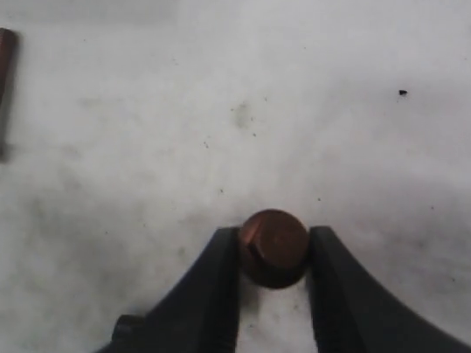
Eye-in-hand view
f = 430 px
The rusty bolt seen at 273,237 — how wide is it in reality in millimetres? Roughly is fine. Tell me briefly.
17 millimeters
